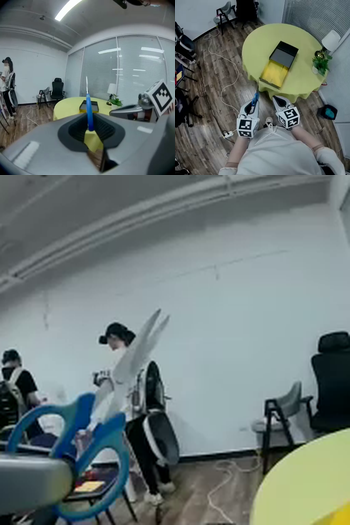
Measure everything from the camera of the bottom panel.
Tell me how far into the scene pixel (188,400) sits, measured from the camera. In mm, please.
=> 2856
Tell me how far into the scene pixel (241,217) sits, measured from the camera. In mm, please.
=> 2722
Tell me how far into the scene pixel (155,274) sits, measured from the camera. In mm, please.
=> 3071
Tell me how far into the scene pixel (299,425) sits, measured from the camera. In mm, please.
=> 2372
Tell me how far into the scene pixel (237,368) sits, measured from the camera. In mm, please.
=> 2668
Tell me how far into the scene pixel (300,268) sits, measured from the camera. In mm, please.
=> 2438
